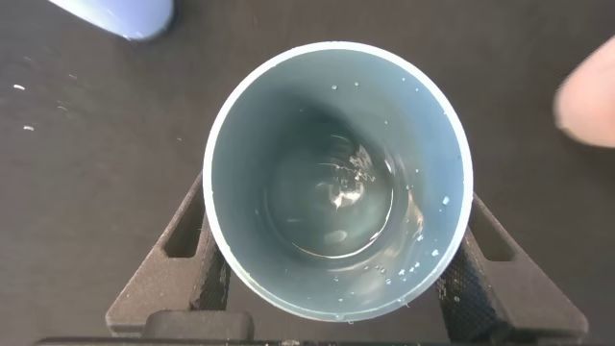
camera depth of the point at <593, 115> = 17.4cm.
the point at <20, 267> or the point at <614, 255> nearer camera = The point at <614, 255>.
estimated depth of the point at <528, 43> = 20.9cm.
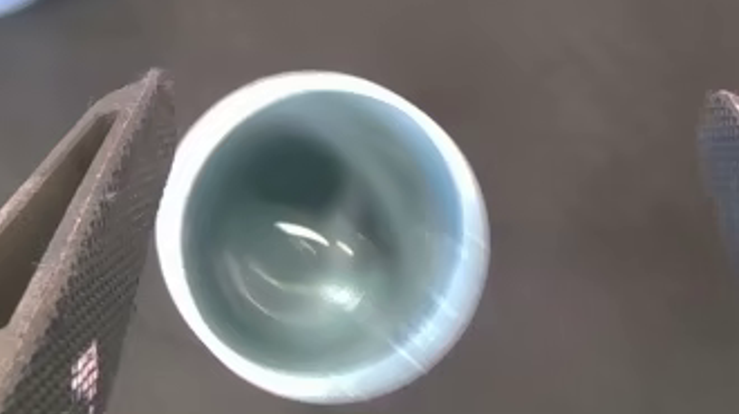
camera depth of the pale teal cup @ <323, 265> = 25.3cm.
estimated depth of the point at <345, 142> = 20.7cm.
